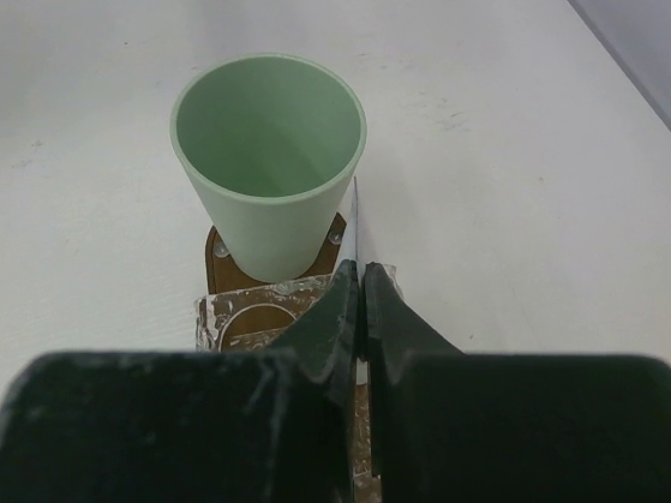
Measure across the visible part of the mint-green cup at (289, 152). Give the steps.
Real size: about 8.4 cm
Edge pixels: (202, 200), (363, 113)
Size in the image = sqrt((363 - 202)^2 + (200 - 113)^2) = 183 px
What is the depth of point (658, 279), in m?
0.389
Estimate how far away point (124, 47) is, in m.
0.423
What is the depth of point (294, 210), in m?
0.202
